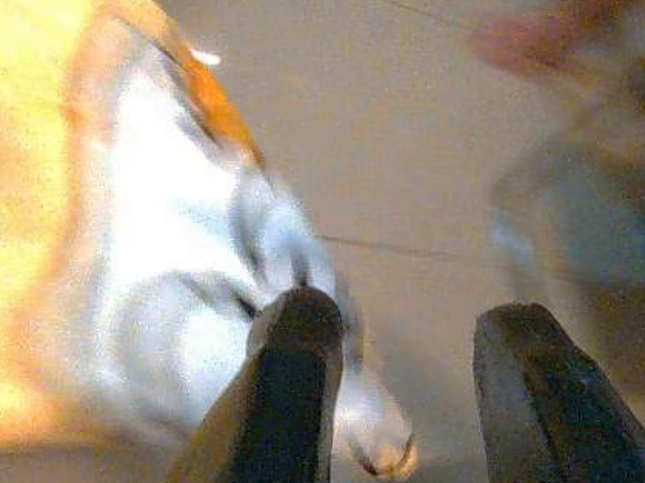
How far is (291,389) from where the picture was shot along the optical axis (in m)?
0.071

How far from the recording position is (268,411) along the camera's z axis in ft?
0.223

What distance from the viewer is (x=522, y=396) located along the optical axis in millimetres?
76

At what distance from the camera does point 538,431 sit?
0.229ft

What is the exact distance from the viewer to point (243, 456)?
0.206 feet

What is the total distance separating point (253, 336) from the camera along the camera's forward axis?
0.090 meters

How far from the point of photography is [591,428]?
0.065 metres

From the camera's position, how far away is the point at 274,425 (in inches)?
2.60
